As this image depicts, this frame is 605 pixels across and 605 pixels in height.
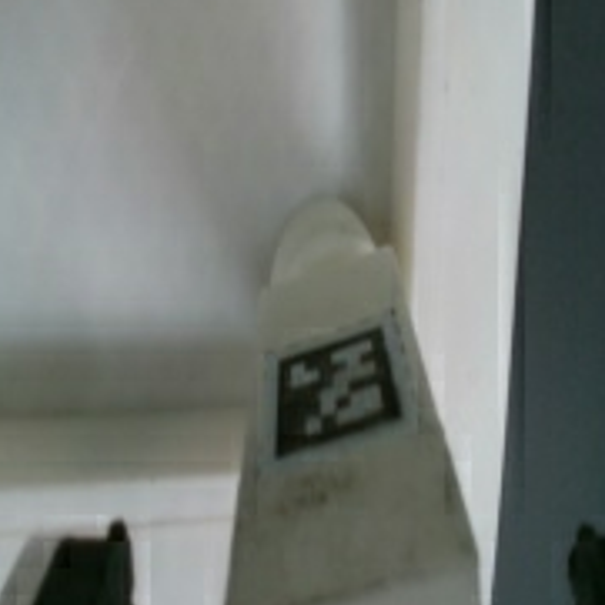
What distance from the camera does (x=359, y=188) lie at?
0.15 m

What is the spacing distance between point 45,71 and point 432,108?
101 mm

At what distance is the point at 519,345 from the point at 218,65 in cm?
10.5

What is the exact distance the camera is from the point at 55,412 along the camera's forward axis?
0.513ft

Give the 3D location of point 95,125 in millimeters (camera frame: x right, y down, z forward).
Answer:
(-56, -27, 146)

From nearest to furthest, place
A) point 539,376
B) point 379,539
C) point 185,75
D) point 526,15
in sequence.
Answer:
point 379,539 < point 526,15 < point 185,75 < point 539,376

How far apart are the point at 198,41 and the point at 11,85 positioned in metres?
0.05

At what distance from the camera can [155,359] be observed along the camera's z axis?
0.16m

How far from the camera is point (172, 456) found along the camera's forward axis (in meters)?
0.14

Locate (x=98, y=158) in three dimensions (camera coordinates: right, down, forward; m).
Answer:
(-0.056, -0.022, 0.147)

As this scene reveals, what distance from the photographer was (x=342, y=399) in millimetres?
90

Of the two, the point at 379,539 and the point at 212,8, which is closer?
the point at 379,539

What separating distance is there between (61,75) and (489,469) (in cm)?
12.9

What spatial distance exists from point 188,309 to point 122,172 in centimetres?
2.8

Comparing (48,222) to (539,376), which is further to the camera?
(539,376)

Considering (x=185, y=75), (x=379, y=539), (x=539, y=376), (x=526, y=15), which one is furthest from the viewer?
(x=539, y=376)

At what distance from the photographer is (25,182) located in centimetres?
14.6

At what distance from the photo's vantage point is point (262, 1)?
144 mm

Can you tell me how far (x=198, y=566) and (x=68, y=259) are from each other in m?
0.06

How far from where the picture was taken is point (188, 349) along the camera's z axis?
0.16m

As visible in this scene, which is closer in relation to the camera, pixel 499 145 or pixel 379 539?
pixel 379 539

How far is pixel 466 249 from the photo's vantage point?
13.2 centimetres

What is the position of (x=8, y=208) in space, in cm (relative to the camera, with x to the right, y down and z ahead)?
(-8.0, -1.4, 14.7)
